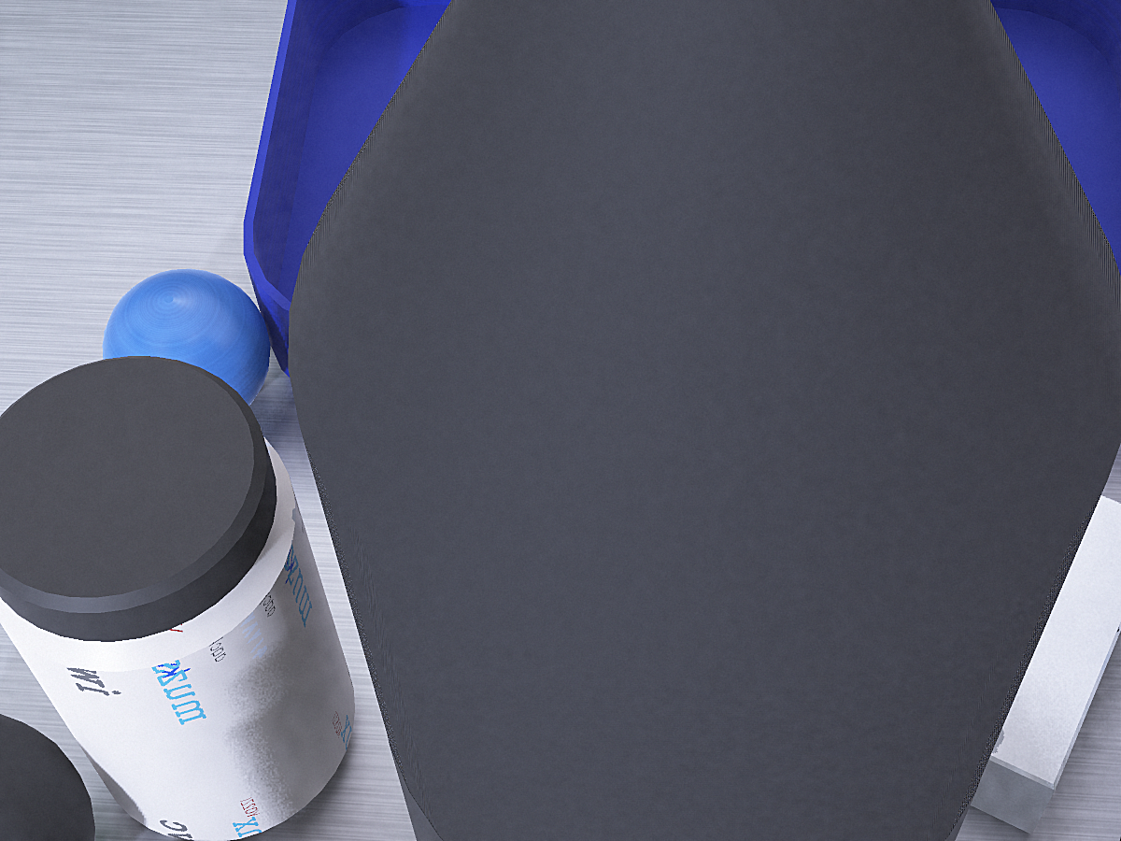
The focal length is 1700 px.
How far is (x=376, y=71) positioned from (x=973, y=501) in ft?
1.33

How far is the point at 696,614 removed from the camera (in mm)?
150

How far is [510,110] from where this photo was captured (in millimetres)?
138

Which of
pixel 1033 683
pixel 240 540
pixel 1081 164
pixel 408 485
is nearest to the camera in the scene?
pixel 408 485

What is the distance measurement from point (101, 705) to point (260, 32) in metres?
0.28

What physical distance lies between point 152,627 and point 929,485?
7.63 inches

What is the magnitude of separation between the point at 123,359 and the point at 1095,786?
23.6cm

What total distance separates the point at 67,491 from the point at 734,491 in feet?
0.65

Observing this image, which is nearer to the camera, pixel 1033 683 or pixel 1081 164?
pixel 1033 683

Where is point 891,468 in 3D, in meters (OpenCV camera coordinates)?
(0.028, 0.004, 0.146)

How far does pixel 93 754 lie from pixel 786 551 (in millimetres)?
248

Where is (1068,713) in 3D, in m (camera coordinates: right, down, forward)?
(0.111, 0.064, 0.372)

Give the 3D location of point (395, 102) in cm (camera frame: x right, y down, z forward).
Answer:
(-1.6, -3.0, 16.2)

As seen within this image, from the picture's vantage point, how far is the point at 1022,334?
0.491ft

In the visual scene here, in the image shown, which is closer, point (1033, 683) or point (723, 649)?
point (723, 649)

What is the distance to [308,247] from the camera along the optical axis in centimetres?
18.3

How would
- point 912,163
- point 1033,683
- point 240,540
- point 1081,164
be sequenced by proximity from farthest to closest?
point 1081,164
point 1033,683
point 240,540
point 912,163

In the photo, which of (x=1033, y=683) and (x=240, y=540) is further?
(x=1033, y=683)

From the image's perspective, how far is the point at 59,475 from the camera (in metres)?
0.31

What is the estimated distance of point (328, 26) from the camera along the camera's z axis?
0.53 m

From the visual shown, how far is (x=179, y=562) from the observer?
0.994ft

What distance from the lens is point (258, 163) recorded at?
18.12 inches

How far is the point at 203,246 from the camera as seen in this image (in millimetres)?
493
